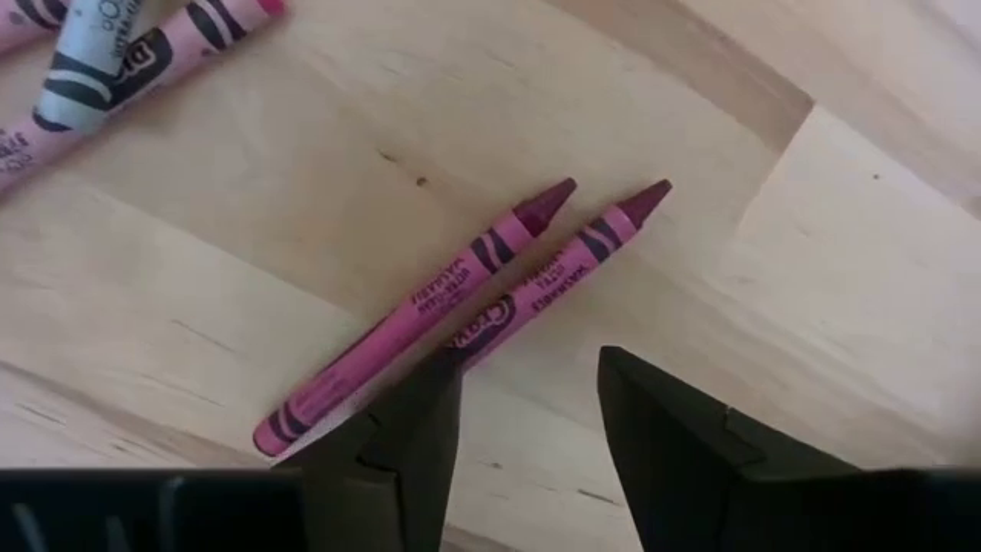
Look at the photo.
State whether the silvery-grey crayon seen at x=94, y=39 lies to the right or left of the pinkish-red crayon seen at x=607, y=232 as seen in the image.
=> left
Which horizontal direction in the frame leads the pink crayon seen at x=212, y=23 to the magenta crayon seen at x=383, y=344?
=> right
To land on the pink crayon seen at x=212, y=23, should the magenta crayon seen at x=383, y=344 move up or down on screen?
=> up
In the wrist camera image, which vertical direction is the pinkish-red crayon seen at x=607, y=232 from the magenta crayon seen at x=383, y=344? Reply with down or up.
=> up
